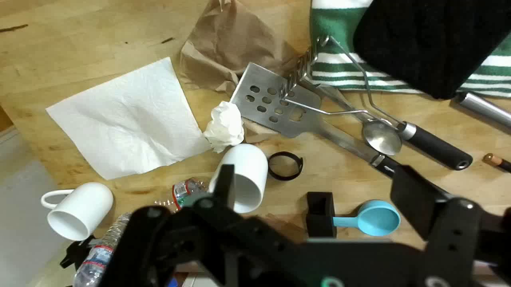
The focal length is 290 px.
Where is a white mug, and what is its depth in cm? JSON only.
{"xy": [77, 215], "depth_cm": 54.1}
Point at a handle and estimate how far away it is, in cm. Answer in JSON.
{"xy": [424, 140], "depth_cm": 42.5}
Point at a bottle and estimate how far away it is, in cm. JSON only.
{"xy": [89, 272], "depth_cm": 52.4}
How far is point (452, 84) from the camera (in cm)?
37.2
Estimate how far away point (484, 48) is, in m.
0.342
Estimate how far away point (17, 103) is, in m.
0.540
